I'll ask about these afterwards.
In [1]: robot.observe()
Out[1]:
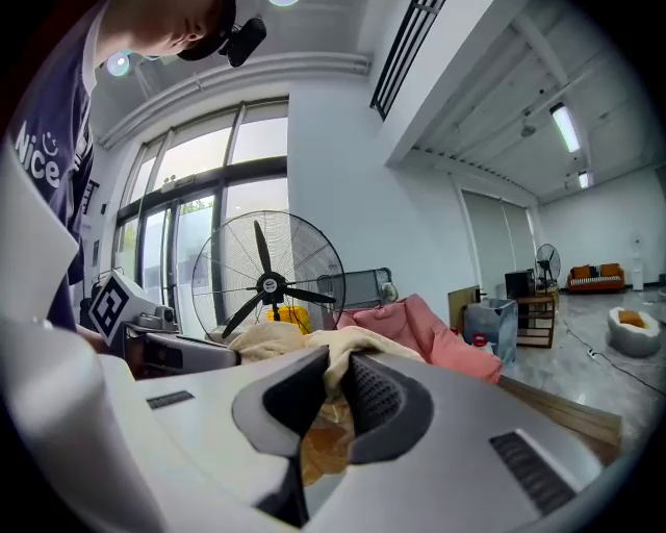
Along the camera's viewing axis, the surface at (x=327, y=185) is 162 centimeters out.
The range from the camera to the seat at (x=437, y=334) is 82 centimeters.
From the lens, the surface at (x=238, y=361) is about 14 centimeters away.
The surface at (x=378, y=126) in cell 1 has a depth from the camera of 182 centimeters.
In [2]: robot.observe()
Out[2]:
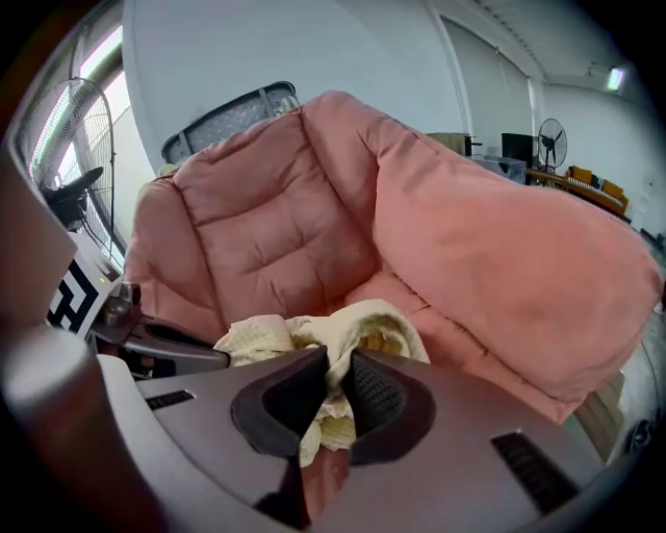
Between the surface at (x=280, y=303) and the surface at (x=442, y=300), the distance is 29 centimeters.
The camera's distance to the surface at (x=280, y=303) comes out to 32 centimeters.
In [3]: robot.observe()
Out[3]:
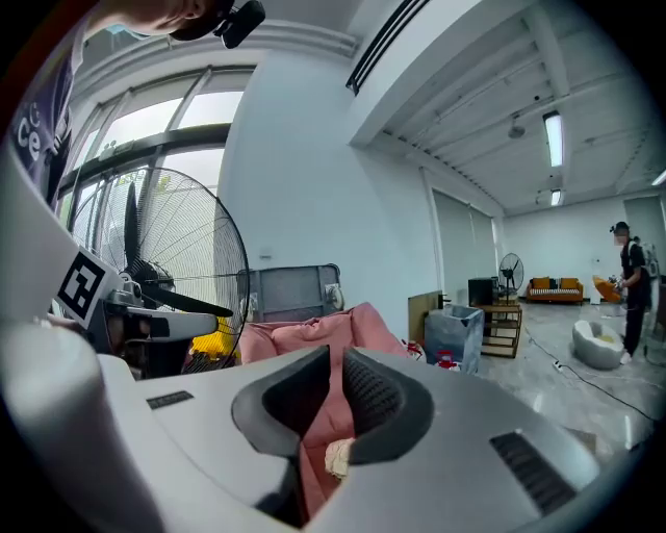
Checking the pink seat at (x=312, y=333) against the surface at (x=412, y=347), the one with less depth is the pink seat at (x=312, y=333).
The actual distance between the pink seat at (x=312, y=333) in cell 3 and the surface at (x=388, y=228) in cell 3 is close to 132 centimeters.
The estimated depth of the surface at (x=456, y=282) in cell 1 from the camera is 175 centimeters.
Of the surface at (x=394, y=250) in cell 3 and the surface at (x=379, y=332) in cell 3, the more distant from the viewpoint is the surface at (x=394, y=250) in cell 3.
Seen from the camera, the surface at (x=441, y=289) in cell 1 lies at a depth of 170 centimeters.
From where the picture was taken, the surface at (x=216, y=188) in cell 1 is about 178 centimeters away.
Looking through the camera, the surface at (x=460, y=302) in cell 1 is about 171 centimeters away.
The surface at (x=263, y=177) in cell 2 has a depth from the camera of 32 centimeters.
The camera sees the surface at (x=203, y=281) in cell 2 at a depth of 29 centimeters.
